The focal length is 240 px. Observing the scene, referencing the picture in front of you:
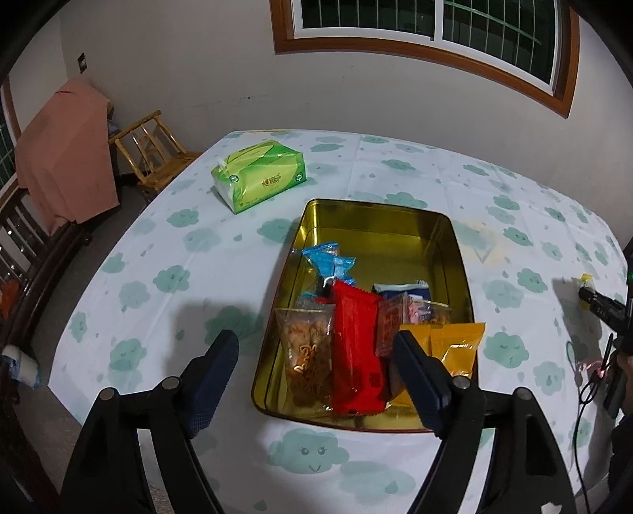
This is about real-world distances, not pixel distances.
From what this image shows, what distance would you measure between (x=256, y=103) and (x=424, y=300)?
1320 mm

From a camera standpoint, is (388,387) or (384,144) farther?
(384,144)

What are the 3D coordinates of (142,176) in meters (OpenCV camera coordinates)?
(-1.008, -0.538, 1.086)

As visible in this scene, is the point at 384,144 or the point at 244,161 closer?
the point at 244,161

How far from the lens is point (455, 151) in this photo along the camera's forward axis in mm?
988

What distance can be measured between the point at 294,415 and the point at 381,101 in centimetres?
122.5

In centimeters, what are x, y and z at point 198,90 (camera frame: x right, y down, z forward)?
(-68.7, -105.1, 102.8)

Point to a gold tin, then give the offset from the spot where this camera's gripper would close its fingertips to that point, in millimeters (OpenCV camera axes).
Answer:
(454, 253), offset (151, -52, 104)

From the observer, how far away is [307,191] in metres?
0.376

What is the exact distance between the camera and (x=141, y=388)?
0.194 m

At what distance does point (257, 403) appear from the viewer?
0.152m

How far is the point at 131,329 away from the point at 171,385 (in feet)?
0.832

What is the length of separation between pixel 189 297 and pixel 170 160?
1.444m

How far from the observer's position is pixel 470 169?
0.430 metres

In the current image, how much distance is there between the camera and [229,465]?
0.154 m

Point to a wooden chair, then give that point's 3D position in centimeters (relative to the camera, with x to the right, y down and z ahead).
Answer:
(150, 154), at (-110.4, -76.3, 122.7)

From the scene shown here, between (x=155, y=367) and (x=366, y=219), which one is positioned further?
(x=366, y=219)

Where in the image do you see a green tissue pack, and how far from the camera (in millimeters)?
[259, 176], 338 millimeters

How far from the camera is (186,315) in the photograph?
25.1 cm

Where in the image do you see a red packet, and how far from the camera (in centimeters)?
[356, 348], 17.9 centimeters

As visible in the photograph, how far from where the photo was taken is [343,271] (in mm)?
233
